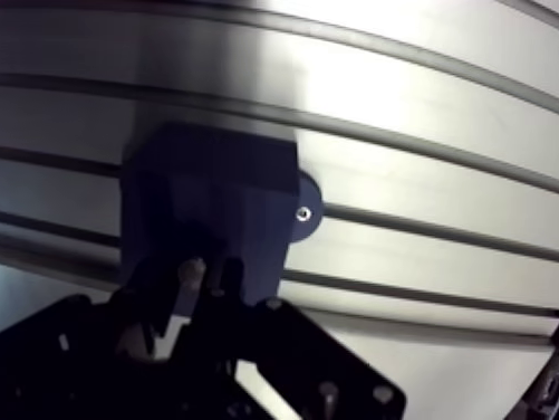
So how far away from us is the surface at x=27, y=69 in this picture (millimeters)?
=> Approximately 213 mm.
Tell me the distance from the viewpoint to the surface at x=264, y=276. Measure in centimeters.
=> Approximately 18.3 cm.
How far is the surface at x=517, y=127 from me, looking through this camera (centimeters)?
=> Approximately 22.5 cm.
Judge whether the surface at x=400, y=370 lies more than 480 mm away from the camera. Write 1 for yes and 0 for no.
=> 0
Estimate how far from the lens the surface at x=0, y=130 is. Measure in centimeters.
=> Approximately 23.0 cm.
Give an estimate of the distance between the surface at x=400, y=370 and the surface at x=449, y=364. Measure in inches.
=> Approximately 1.6 in.
